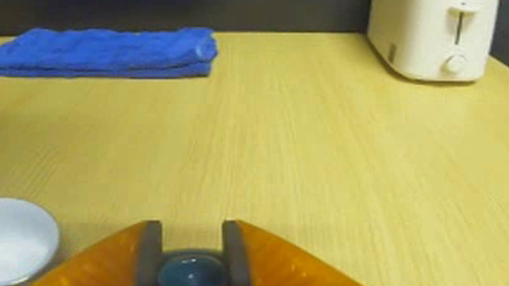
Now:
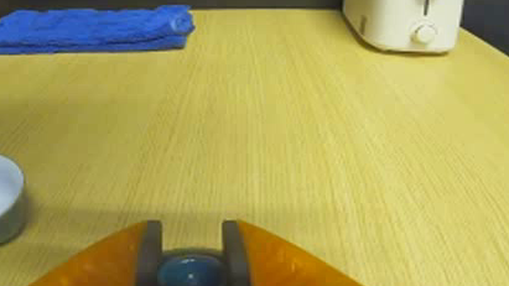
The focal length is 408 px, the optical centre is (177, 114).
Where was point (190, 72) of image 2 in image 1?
[216, 101]
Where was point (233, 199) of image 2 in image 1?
hidden
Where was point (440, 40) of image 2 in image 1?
[469, 69]
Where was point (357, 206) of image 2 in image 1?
[396, 253]
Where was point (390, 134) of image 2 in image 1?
[425, 173]
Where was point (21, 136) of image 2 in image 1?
[45, 170]
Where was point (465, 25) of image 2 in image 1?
[494, 53]
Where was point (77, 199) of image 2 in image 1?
hidden
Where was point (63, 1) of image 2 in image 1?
[82, 20]
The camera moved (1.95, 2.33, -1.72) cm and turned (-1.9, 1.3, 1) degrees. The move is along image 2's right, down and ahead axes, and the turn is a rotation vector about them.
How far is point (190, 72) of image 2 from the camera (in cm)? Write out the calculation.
Match in image 1: (216, 101)
Lens distortion: too large to triangulate
Depth ~ 48.1 cm
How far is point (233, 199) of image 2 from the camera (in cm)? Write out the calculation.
Match in image 1: hidden, so can't triangulate
Depth ~ 27.2 cm
